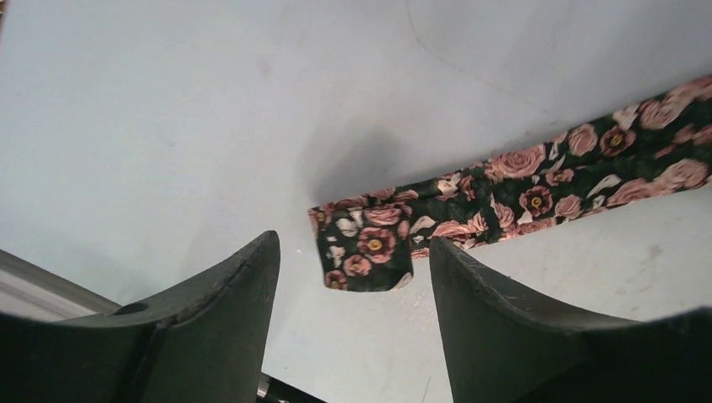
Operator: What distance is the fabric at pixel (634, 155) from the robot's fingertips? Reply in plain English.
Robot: The Euclidean distance from the gripper fingertips to the fabric at pixel (634, 155) is 9.4in.
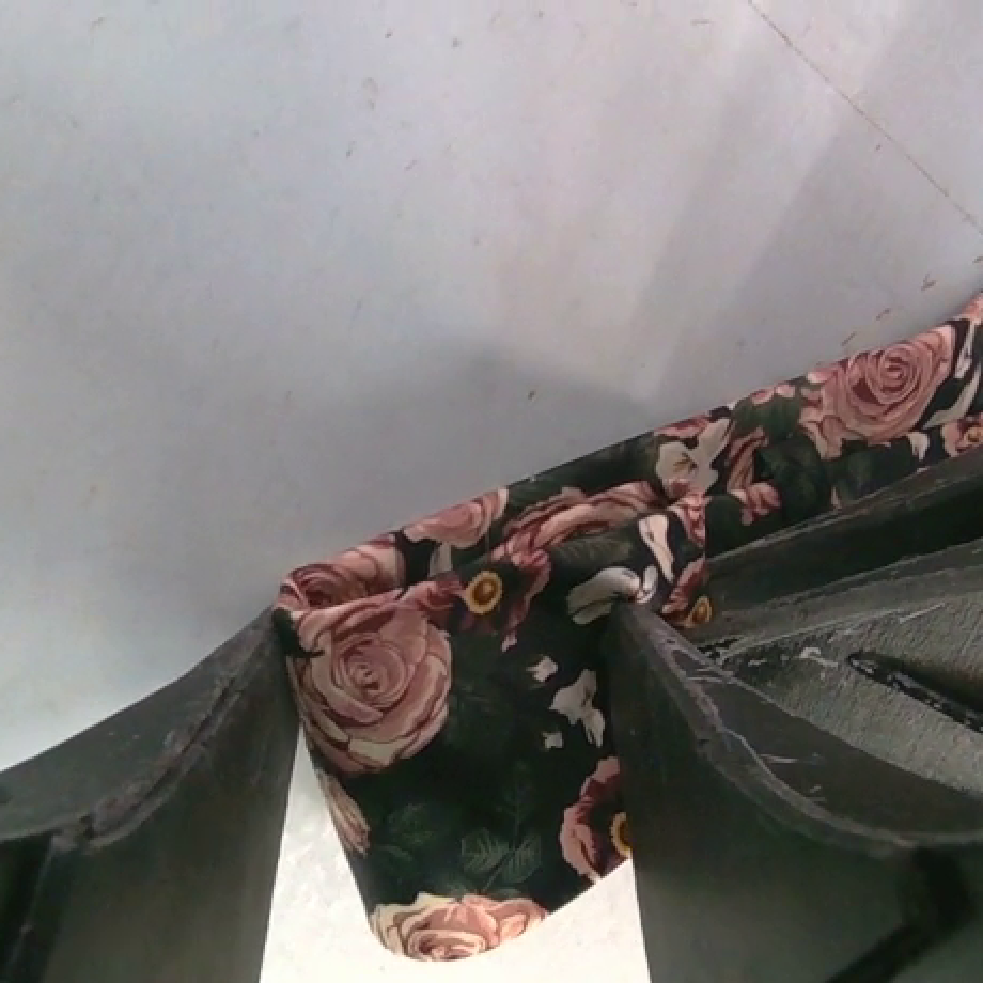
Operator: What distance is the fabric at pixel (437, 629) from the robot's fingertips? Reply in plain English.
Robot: The Euclidean distance from the gripper fingertips to the fabric at pixel (437, 629) is 0.6in.
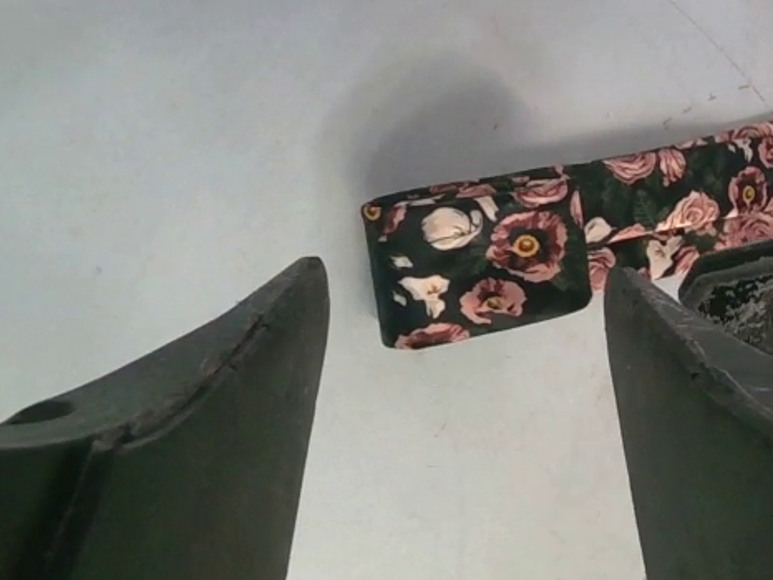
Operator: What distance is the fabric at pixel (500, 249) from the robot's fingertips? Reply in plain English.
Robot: The Euclidean distance from the gripper fingertips to the fabric at pixel (500, 249) is 2.3in.
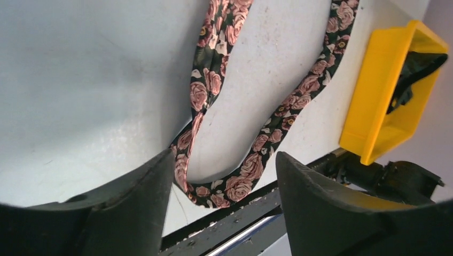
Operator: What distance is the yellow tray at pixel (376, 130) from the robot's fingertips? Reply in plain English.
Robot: The Euclidean distance from the gripper fingertips to the yellow tray at pixel (376, 130) is 13.9in.
